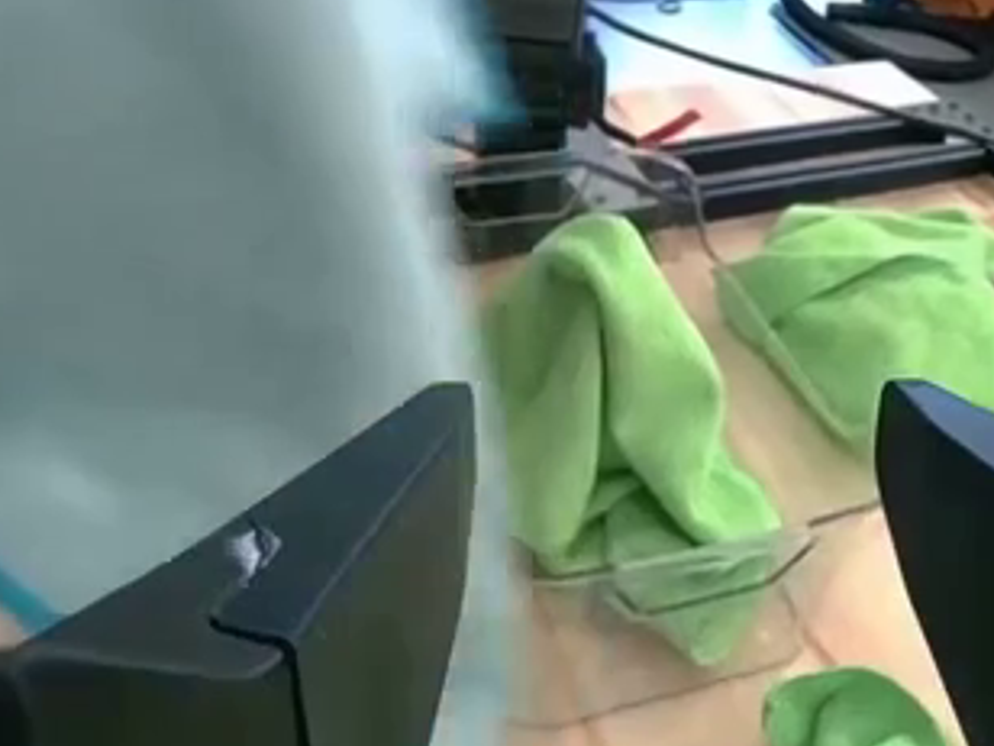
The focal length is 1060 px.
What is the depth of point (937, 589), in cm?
9.3
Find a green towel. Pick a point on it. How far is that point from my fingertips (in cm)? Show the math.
Where the fingertips would meet: at (706, 439), depth ≈ 10.9 cm
Green towel: at (634, 492), depth ≈ 45.0 cm
Forward = object depth − fingertip depth = 45.0 − 10.9 = 34.1 cm
Right of the fingertips ≈ 0.2 cm
Down from the fingertips ≈ 8.1 cm
Straight-line distance = √(forward² + right² + down²) = √(34.1² + 0.2² + 8.1²) = 35.0 cm
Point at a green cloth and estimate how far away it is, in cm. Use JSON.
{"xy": [863, 301], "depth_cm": 56.8}
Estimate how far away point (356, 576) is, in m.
0.066
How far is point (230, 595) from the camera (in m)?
0.062
